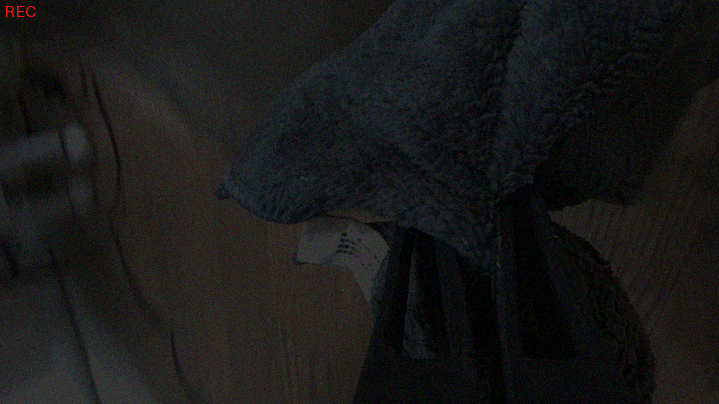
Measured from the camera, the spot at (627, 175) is 0.125 m away.
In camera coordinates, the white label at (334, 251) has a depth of 0.134 m.
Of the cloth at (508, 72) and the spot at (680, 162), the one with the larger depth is the spot at (680, 162).
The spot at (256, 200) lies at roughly 0.124 m from the camera.
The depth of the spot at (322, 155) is 0.118 m.
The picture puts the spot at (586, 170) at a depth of 0.120 m.
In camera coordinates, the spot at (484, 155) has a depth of 0.111 m.
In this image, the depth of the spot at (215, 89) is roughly 0.297 m.
